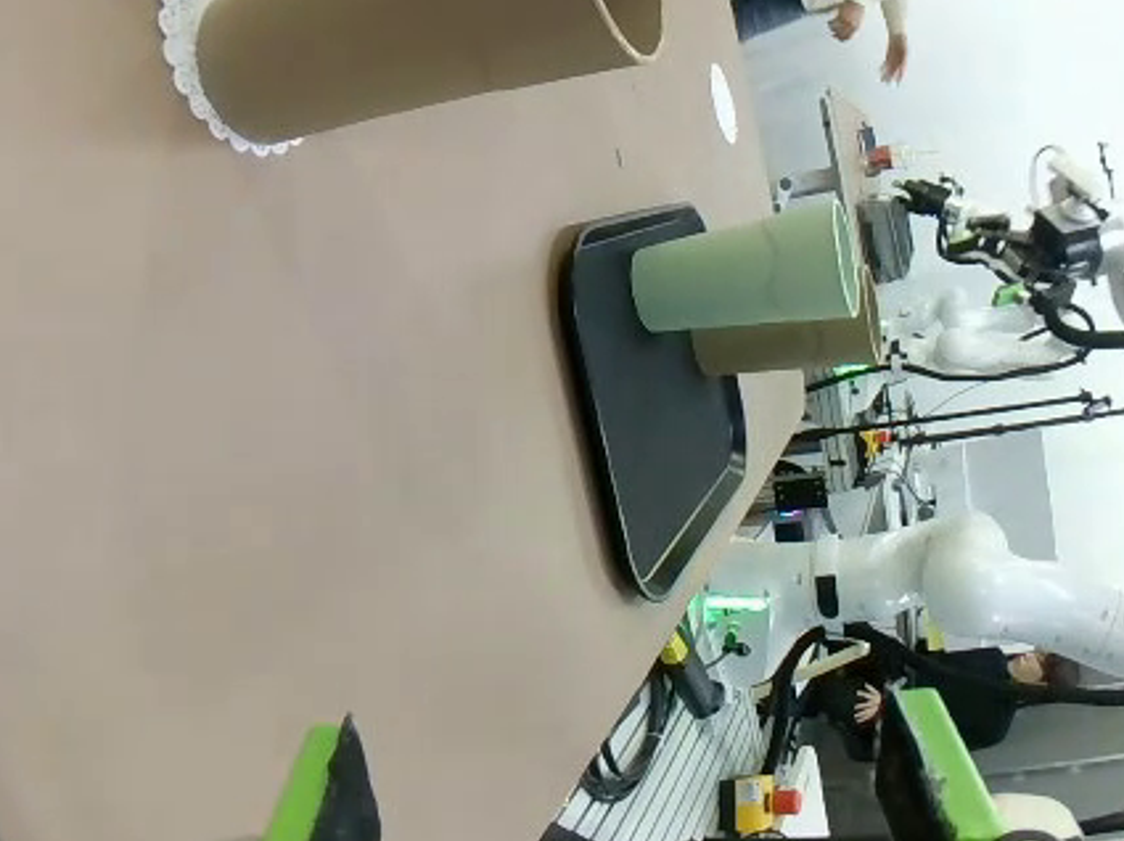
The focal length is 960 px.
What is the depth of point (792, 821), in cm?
122.2
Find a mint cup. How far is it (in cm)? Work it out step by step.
Pixel: (786, 265)
Edge pixels: (740, 225), (751, 325)
Apparent size = sqrt((751 - 740)^2 + (325 - 225)^2) = 101 px
Physical size ≈ 7.2 cm
Depth = focal length * physical size / apparent size = 960 * 7.2 / 101 = 68.4 cm
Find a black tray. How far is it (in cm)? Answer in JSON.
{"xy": [667, 429], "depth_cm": 73.6}
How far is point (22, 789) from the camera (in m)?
0.21
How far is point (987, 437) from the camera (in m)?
2.79
